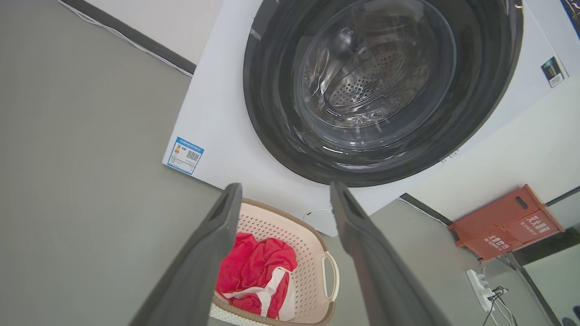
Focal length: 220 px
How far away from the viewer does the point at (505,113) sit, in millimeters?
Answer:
Roughly 462 mm.
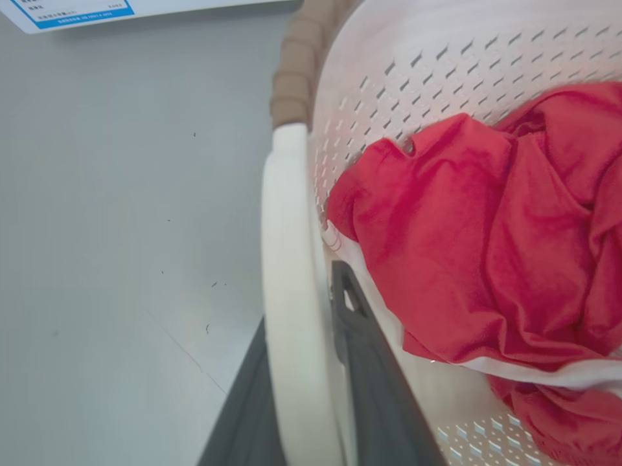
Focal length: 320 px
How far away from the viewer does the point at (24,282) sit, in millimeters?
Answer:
Roughly 201 mm.
